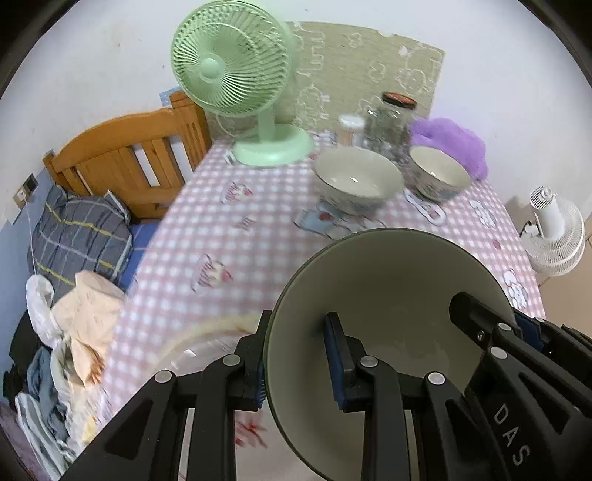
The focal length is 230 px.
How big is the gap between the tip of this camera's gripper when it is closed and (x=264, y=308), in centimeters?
12.9

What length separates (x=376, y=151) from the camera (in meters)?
0.425

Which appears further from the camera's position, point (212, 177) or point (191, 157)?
point (191, 157)

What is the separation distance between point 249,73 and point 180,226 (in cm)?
24.9

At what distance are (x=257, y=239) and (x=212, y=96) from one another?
235 mm

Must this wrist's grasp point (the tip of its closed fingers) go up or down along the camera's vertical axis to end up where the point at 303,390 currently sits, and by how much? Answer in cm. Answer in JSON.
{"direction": "down", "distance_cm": 2.3}

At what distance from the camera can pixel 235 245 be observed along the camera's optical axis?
0.301 meters

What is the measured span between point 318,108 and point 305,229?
337 millimetres

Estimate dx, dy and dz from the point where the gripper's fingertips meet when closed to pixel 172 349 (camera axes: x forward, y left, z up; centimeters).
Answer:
(5.0, 11.9, -5.2)

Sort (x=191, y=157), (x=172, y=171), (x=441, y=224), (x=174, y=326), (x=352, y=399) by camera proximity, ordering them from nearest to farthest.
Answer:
(x=352, y=399) < (x=174, y=326) < (x=441, y=224) < (x=191, y=157) < (x=172, y=171)

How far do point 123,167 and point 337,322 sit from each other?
857 mm

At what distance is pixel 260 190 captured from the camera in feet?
1.194

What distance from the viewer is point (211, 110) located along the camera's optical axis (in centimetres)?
30.9

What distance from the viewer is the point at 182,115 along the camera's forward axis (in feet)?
1.402

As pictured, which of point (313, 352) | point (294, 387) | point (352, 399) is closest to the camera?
point (352, 399)

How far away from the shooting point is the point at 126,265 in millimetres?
623

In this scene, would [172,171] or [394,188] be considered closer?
[394,188]

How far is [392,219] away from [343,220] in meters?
0.079

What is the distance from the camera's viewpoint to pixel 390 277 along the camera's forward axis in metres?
0.123

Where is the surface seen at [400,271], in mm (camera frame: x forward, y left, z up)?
(121, -58, -7)

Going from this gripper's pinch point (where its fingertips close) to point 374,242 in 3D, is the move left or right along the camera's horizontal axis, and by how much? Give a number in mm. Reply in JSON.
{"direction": "right", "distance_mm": 40}

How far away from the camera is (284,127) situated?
1.514 feet

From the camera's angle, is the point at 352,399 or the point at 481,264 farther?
the point at 481,264

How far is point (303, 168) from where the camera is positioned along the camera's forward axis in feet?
1.303

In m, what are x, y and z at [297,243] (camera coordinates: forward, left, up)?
(0.302, 0.001, 0.020)

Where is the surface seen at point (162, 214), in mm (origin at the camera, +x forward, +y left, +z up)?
(772, 537, 173)

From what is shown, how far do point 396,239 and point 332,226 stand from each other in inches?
8.21
